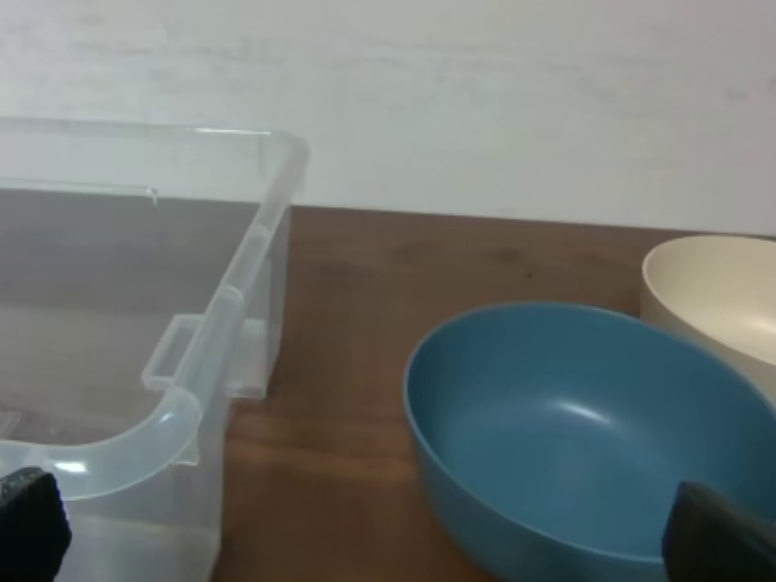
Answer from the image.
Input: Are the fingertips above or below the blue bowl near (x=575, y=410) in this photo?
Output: Below
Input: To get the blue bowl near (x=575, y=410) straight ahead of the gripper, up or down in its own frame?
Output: Down
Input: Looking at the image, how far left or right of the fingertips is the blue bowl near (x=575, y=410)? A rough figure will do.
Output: 123 mm to the right
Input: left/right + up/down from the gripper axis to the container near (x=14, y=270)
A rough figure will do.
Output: 235 mm to the left and 90 mm down
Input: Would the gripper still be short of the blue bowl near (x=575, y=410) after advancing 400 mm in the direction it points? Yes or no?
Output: No
